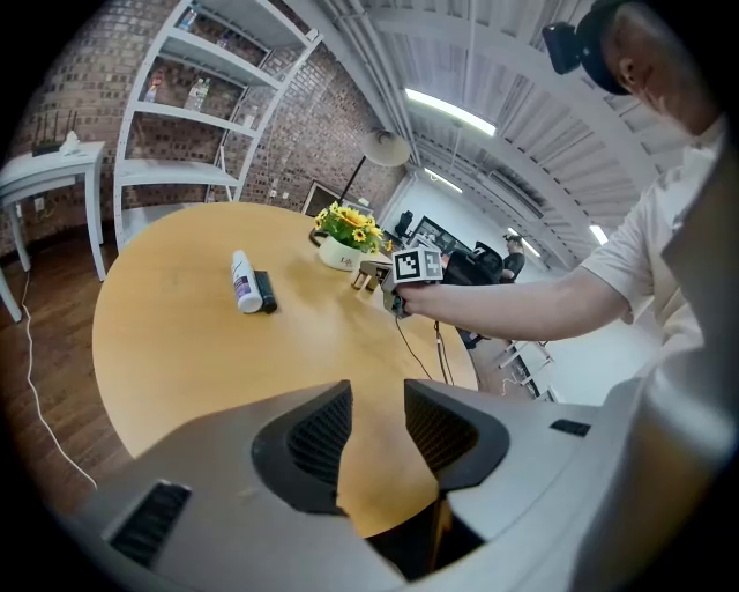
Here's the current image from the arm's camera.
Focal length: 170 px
which nearer point column 237, row 266 or point column 351, row 221 ... Point column 237, row 266
point column 513, row 171 depth value ... 95.5 in
distance between point column 428, row 312 and point column 484, row 261 ... 39.2 in
point column 273, row 296 depth from viewpoint ... 10.7 in
